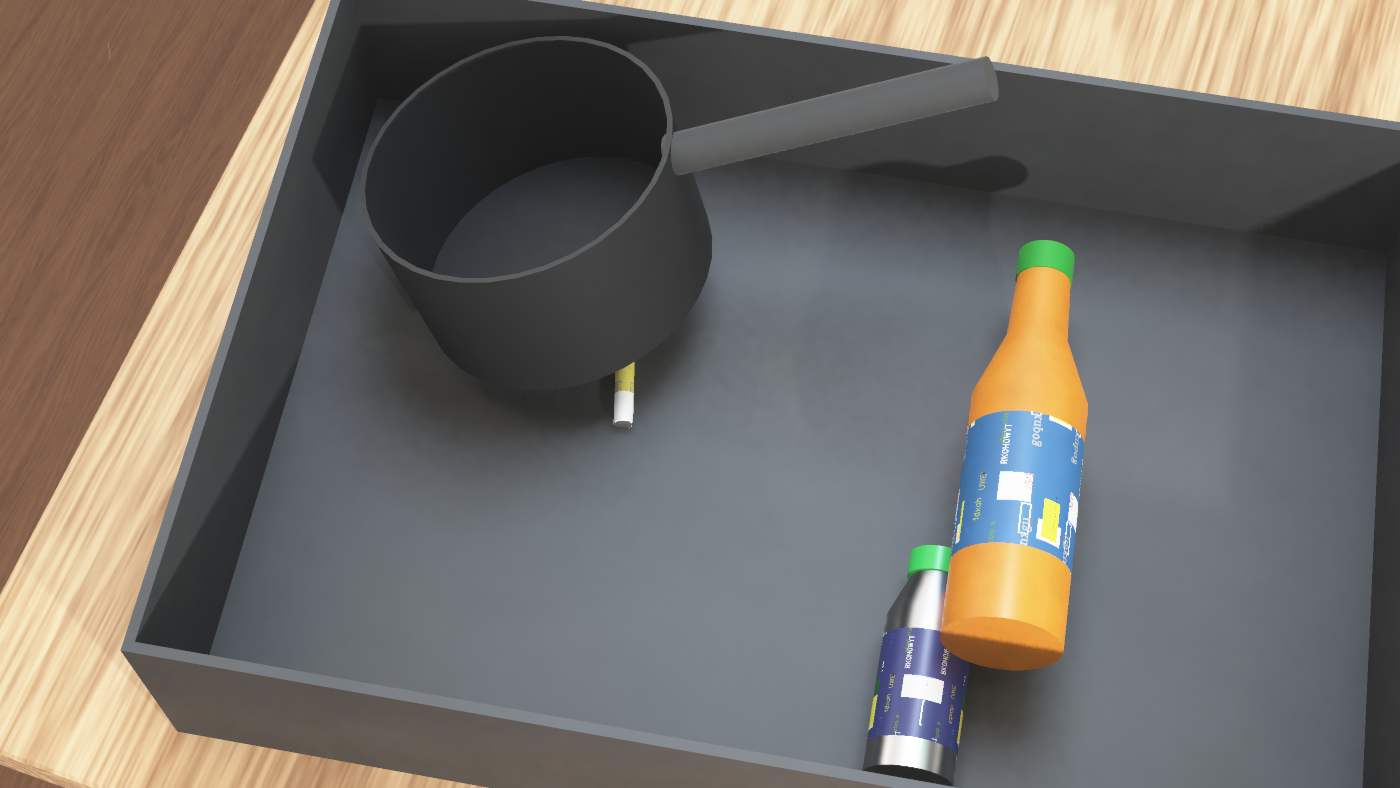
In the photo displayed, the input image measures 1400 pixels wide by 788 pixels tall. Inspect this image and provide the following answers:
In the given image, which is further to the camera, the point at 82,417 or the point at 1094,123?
the point at 82,417

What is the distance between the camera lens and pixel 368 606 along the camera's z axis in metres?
1.121

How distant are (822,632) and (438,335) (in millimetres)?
257

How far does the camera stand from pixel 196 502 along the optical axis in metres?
1.046

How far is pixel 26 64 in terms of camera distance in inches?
90.64

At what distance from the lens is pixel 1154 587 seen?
112.5 cm

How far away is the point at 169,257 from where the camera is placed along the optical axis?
219.4 centimetres

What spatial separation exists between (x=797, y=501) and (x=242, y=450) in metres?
0.293

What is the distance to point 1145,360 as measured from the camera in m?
1.186

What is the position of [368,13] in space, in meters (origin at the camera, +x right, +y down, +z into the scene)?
(-0.184, -0.211, 1.191)

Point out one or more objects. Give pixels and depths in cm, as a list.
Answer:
- pot [562,177]: 122.2 cm
- bottle [917,681]: 105.5 cm

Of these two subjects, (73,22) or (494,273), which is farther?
(73,22)

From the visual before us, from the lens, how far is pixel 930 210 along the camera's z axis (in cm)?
123.0

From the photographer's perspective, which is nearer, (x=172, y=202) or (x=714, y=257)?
(x=714, y=257)

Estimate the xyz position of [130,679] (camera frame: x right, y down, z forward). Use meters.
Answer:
(-0.294, 0.147, 1.106)

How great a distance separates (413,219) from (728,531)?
0.806ft

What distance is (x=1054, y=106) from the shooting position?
1.151 m

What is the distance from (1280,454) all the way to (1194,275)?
4.61 inches
